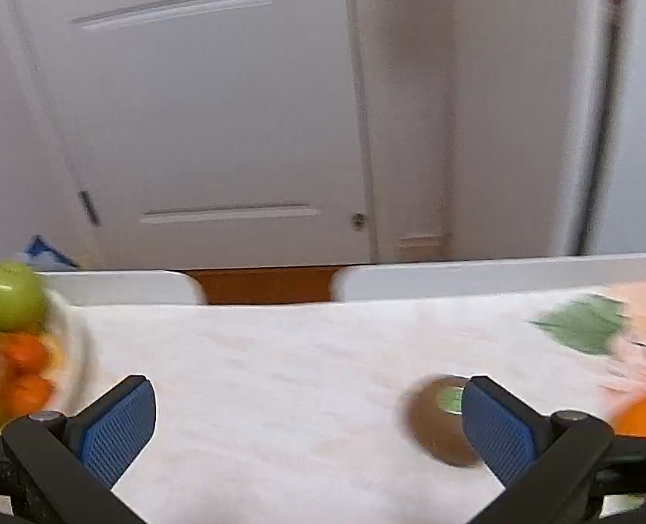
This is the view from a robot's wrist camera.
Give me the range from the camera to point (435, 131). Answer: That's 128.5 centimeters.
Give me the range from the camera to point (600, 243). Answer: That's 46.1 centimeters.
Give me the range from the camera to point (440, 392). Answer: That's 31.6 centimeters.
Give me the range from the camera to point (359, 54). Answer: That's 116.9 centimeters.
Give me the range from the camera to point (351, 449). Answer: That's 33.3 centimeters.
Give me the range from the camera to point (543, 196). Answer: That's 49.7 centimeters.
